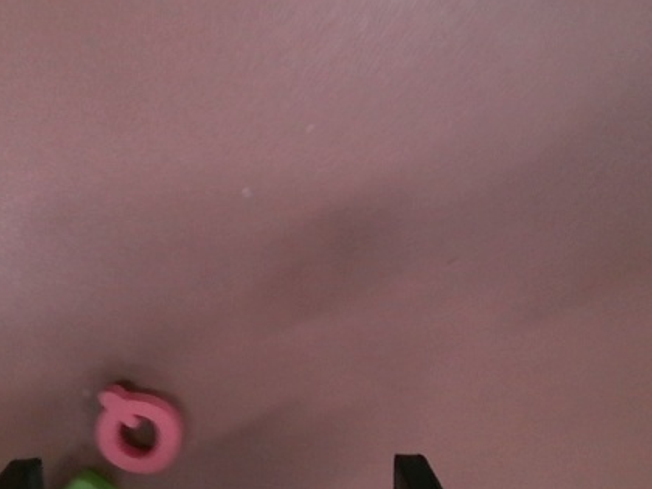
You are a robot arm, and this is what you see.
Query: Please say distance from gripper finger tip until the pink letter seen at [138, 427]. Measure in centimeters.
Result: 9.2
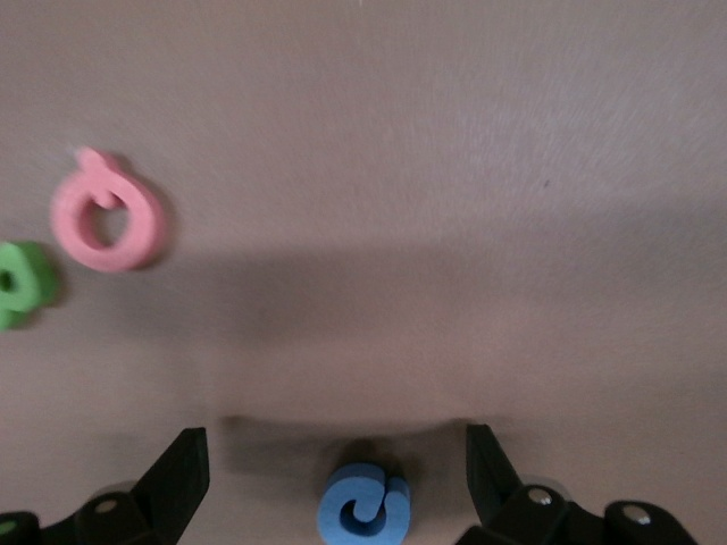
Query: Please say distance from gripper finger tip until the curled blue letter. Measure in centimeters.
Result: 2.8
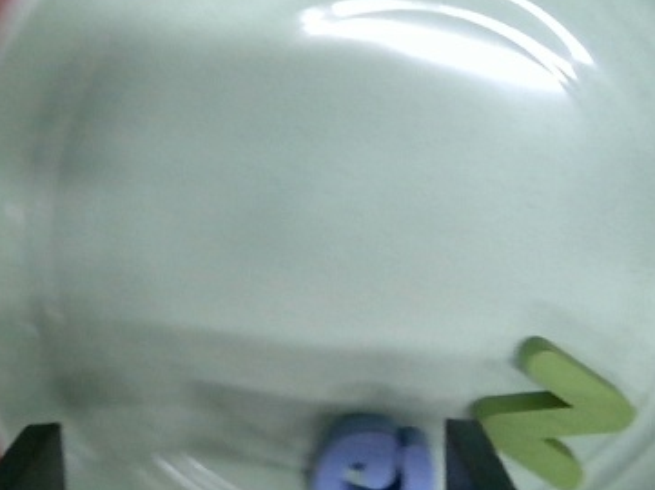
Query: Please say distance from gripper finger tip until the blue rounded letter seen at [380, 474]. Measure in centimeters.
Result: 3.4
